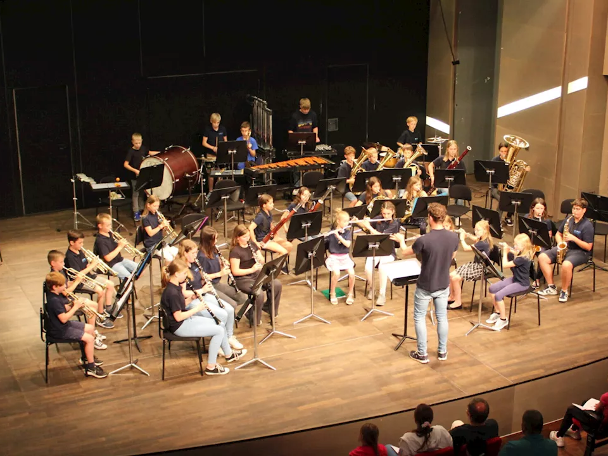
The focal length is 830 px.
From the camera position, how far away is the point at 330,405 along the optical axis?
763 cm

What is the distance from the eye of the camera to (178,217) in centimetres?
1289

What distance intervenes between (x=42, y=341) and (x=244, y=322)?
2162mm

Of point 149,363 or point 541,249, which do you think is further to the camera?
point 541,249

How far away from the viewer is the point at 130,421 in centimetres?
739

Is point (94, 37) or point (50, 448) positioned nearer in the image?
point (50, 448)

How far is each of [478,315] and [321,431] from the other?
4171 mm

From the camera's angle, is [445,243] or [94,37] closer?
[445,243]

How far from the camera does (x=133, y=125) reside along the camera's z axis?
1368 centimetres

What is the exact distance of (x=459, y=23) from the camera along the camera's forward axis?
50.3 feet

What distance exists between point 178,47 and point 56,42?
196 centimetres

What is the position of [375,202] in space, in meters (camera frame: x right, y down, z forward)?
(0.89, -0.32, 10.30)

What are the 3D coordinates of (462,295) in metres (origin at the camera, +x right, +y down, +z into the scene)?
(1.94, 0.83, 10.19)

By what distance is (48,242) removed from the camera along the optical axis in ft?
39.6

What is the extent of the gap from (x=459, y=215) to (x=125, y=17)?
614 cm

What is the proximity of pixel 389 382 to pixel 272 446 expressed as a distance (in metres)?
2.63

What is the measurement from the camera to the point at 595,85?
12.3 m

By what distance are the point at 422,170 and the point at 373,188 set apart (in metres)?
2.48

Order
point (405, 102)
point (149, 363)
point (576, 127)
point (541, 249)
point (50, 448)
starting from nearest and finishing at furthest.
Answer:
1. point (50, 448)
2. point (149, 363)
3. point (541, 249)
4. point (576, 127)
5. point (405, 102)

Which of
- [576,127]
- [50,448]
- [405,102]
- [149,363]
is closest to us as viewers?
[50,448]

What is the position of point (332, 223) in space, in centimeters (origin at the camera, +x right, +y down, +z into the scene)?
(42, -7, 1245)

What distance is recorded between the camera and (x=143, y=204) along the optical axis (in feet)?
41.7

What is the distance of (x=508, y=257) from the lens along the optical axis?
401 inches
